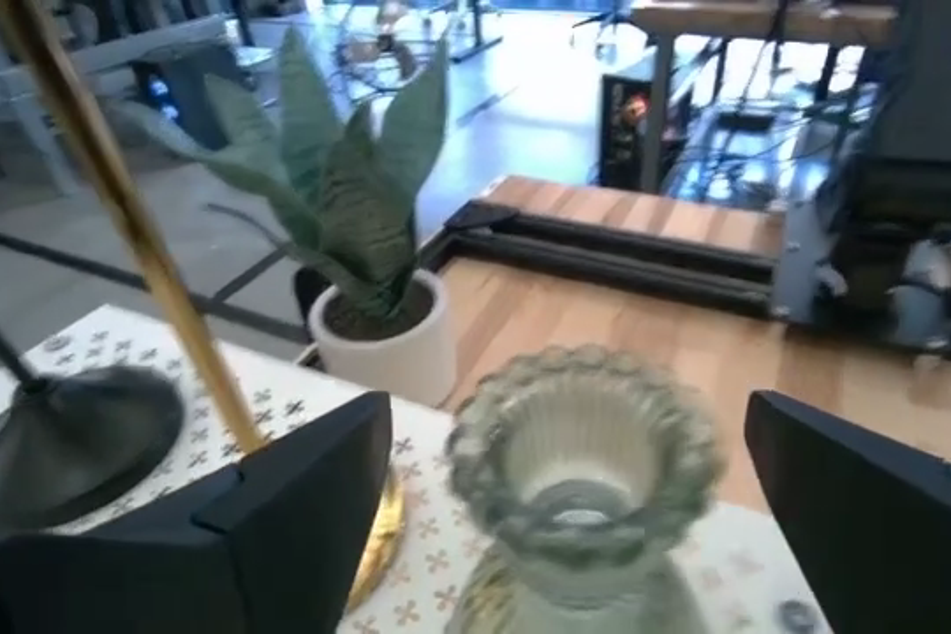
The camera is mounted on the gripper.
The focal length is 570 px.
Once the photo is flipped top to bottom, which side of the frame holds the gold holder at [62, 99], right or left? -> left
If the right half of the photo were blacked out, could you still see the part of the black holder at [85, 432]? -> yes
